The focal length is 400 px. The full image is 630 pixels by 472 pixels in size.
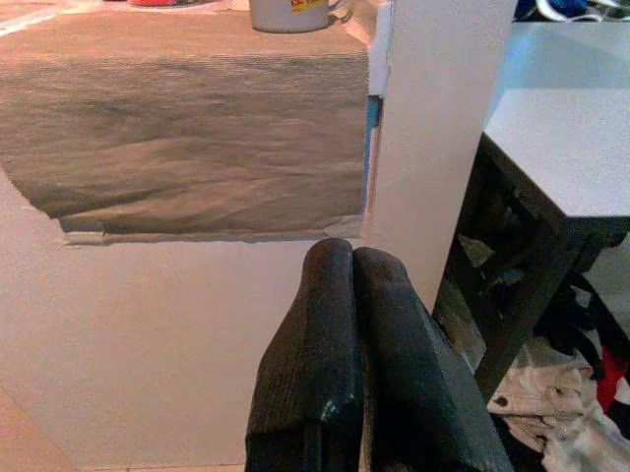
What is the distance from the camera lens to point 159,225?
0.419m

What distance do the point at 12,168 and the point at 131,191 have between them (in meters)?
0.099

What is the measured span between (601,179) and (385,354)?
14.20 inches

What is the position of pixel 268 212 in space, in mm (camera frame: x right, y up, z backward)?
(-52, 23, -411)

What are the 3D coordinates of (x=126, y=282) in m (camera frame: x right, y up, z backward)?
(-0.232, -0.057, -0.482)

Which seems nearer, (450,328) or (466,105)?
(466,105)

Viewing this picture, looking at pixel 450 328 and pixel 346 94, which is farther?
pixel 450 328

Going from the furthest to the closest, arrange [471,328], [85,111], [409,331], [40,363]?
[471,328] → [40,363] → [85,111] → [409,331]

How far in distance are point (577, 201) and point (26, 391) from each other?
2.567 ft

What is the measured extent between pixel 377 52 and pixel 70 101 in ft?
0.822

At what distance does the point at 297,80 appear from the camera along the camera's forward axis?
32.4 cm

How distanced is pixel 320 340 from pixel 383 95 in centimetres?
31.5

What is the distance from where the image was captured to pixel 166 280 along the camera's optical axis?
1.587 feet

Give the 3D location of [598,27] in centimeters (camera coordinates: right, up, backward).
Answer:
(56.4, 42.3, -81.5)

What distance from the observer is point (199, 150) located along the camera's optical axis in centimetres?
35.9

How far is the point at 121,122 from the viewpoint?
33.7 centimetres

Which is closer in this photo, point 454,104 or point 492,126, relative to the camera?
point 454,104

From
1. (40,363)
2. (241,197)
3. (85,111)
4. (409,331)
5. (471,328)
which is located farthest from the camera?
(471,328)

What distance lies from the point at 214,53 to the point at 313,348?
315mm

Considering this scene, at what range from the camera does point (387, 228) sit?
433 mm

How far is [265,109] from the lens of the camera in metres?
0.337

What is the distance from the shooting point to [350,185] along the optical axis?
1.288 ft

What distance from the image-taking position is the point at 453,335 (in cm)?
75.1
